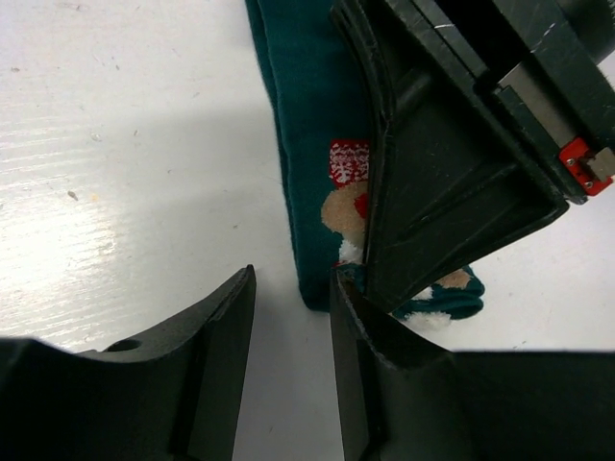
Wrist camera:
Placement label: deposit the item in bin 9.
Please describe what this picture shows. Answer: A dark teal-green fabric item resembling a sock lies on a pale surface, partly hidden by a black device with a small red part, while two black gripper fingers extend in from the bottom edge.
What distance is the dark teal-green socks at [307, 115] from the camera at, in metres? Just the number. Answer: 0.171
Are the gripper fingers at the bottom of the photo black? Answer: Yes, they are black.
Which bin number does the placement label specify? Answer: Bin 9.
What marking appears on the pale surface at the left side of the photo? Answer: Faint, thin parallel lines run across the surface there.
